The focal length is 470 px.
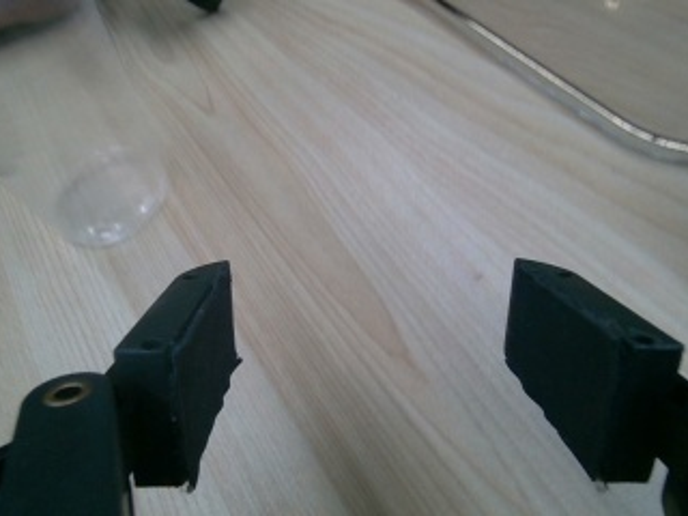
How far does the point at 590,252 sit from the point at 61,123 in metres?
0.174

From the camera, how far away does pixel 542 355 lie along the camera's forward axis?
0.291 ft

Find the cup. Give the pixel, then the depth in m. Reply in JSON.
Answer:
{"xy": [37, 119], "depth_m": 0.128}

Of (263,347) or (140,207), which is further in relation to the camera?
(140,207)

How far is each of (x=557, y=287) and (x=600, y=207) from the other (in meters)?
0.104

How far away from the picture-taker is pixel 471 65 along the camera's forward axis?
21.8 cm

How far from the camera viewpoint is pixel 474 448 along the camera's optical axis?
132 mm

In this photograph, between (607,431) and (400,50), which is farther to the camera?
(400,50)

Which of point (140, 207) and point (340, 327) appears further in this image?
point (140, 207)

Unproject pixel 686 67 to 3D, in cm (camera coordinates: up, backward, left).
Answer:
(8.4, -20.9, -15.1)

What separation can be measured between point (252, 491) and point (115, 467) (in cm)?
8.8

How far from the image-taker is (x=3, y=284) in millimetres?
169

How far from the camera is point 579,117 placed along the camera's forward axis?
0.197 meters

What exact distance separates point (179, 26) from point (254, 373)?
203mm

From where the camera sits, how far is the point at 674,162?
0.181 m

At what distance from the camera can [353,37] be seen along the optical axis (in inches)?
9.30

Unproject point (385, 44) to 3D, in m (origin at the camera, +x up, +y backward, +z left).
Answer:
(0.106, -0.232, -0.021)

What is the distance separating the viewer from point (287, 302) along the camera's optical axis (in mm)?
159
